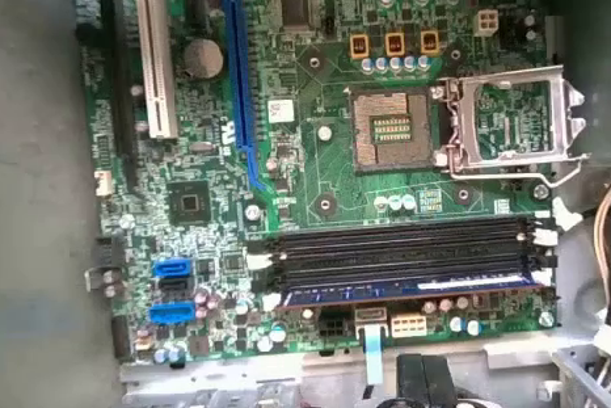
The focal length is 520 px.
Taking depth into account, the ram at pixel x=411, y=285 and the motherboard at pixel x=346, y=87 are 10.9 centimeters apart.
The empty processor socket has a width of 3.9 centimeters.
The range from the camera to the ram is 26.9 centimeters.
